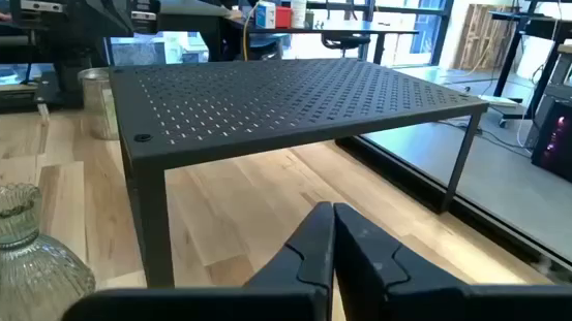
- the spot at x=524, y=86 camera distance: 340.9 cm
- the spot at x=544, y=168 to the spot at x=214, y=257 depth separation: 208.4 cm
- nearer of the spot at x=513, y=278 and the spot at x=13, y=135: the spot at x=513, y=278
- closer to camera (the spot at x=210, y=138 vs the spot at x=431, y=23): the spot at x=210, y=138
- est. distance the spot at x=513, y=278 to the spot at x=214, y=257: 27.6 cm
